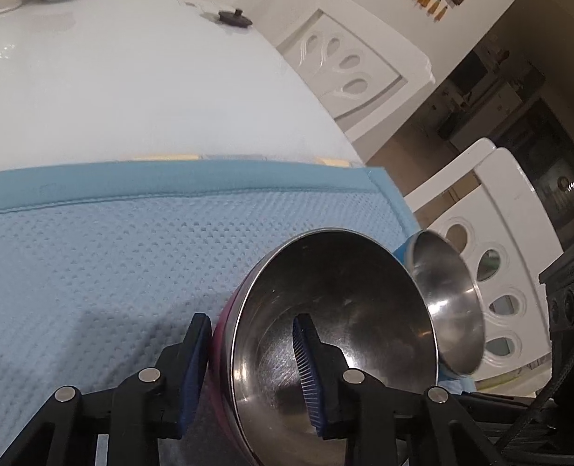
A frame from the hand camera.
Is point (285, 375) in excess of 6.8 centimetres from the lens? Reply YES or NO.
YES
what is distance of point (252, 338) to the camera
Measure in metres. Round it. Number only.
0.13
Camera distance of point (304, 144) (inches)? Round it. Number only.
12
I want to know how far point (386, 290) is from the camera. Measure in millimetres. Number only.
151
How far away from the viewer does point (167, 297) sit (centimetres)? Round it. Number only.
14
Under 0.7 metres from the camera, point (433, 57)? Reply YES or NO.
NO
